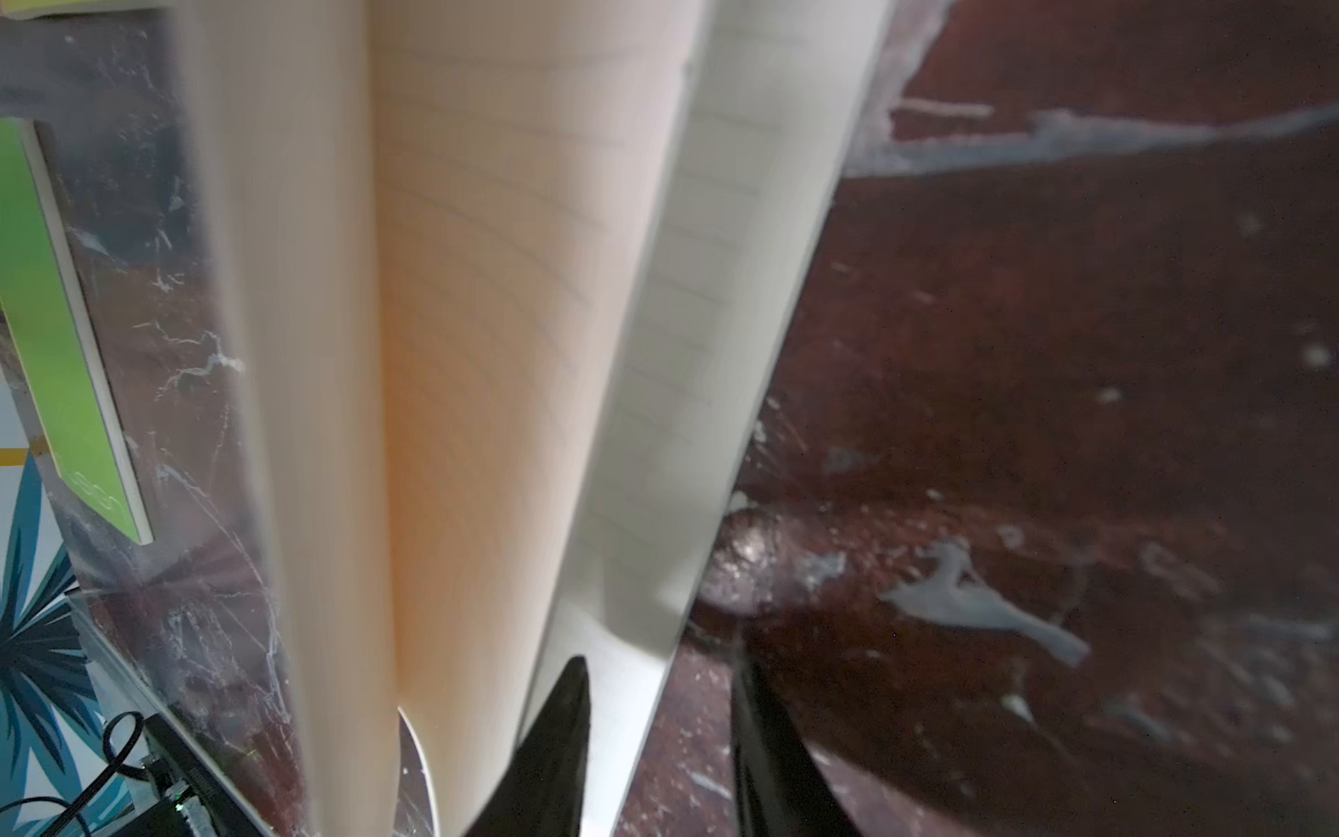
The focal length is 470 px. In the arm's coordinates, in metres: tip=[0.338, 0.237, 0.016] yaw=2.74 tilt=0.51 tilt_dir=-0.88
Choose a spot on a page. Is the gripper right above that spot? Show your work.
Page: pixel (792, 50)
Going straight down, the gripper lands at: (679, 651)
Error right in the image ≈ 0.018 m
Error up in the image ≈ 0.103 m
Image right, in the arm's axes = (cos(yaw), sin(yaw)) = (cos(2.74), sin(2.74)) = (-0.920, 0.391)
Image up, in the arm's axes = (-sin(yaw), cos(yaw)) = (-0.391, -0.920)
Move = error right × image right + error up × image up = 0.018 × (-0.920, 0.391) + 0.103 × (-0.391, -0.920) = (-0.057, -0.088) m
Target = tip + move = (0.338, 0.237) + (-0.057, -0.088) = (0.281, 0.149) m
Distance to move = √((-0.057)² + (-0.088)²) = 0.105 m
Lined up (within 0.02 m)? 0.105 ≥ 0.02, so no
